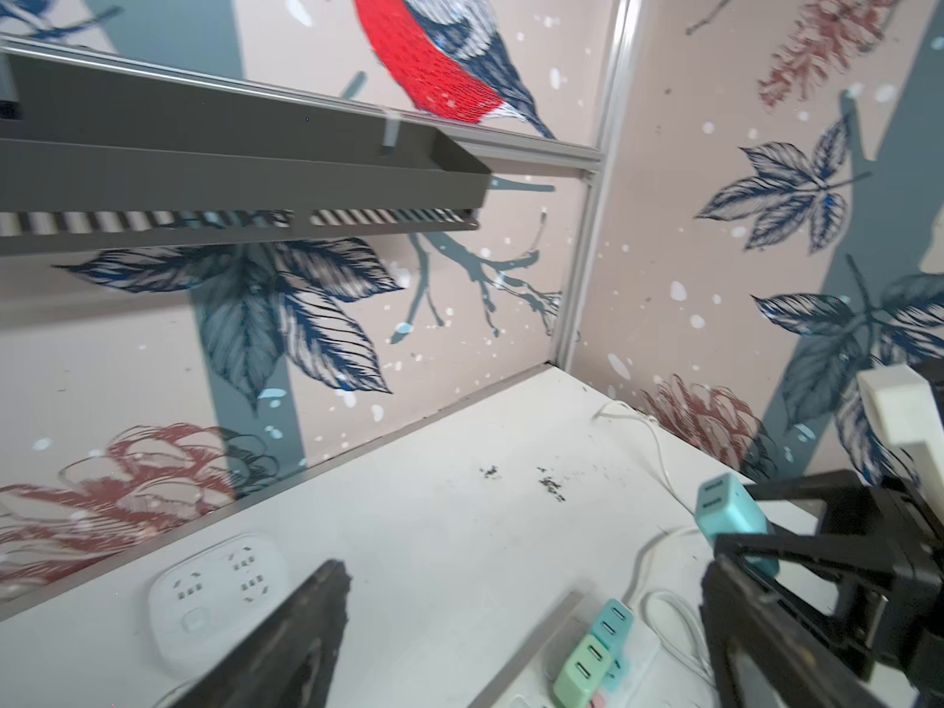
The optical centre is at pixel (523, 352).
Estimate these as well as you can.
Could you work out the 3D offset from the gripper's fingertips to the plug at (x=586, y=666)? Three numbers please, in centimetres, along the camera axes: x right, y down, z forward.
[5.2, 18.6, 22.3]
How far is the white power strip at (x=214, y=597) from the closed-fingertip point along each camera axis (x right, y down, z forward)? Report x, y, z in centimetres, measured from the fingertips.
[-27.9, 16.1, 26.8]
